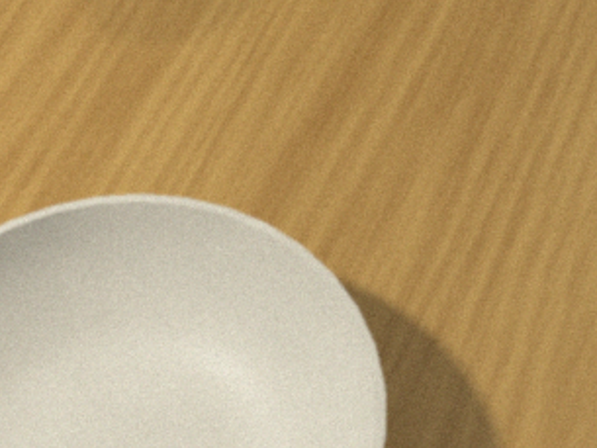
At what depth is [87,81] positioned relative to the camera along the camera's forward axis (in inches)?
25.01

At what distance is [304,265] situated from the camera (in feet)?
1.713

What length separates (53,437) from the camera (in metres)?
0.535

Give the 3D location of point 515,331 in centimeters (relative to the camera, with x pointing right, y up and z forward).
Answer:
(7.0, -3.5, 54.5)

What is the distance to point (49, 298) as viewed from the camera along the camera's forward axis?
0.552 metres

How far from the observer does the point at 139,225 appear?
548 mm

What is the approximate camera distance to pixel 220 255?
0.543 m

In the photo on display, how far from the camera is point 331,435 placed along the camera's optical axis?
1.667 feet

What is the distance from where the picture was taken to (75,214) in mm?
545

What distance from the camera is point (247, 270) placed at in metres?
0.539
